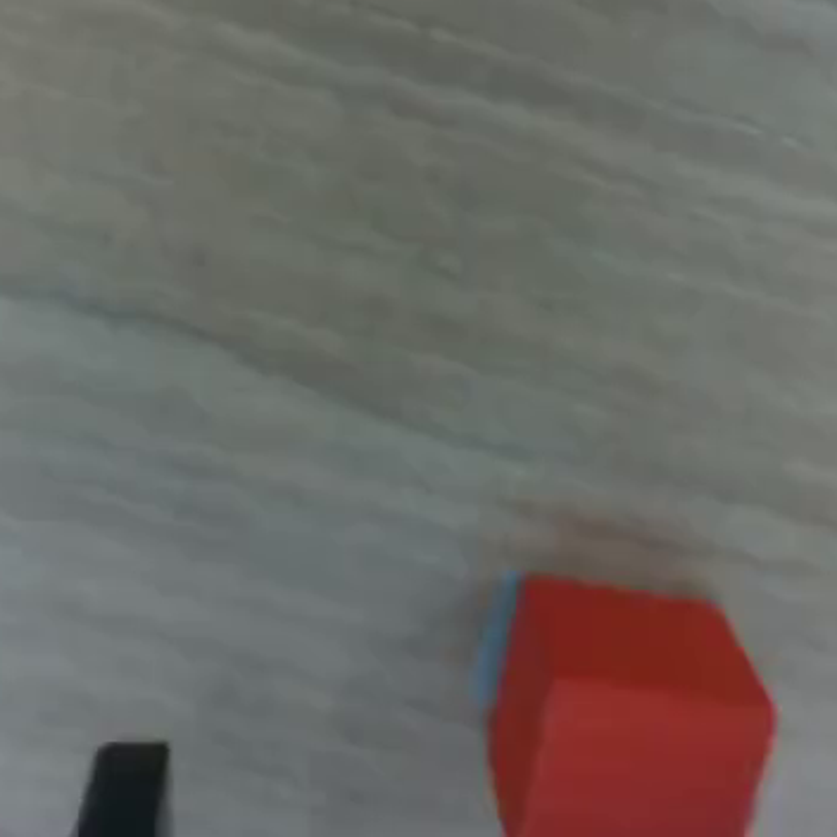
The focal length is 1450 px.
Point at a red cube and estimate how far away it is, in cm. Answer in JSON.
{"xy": [633, 712], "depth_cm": 16.0}
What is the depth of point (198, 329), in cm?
17.7
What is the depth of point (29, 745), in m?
0.19
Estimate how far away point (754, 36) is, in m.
0.16
